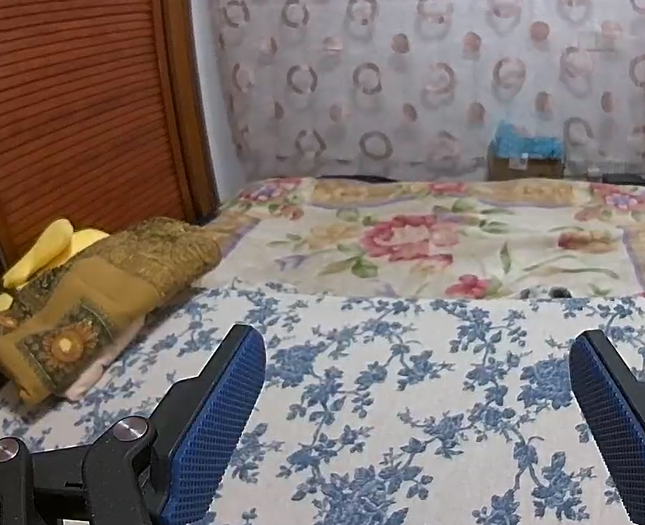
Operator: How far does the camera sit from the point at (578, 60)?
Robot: About 1.706 m.
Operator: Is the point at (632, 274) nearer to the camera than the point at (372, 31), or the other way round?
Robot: Going with the point at (632, 274).
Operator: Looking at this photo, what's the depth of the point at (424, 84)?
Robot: It's about 1.993 m away.
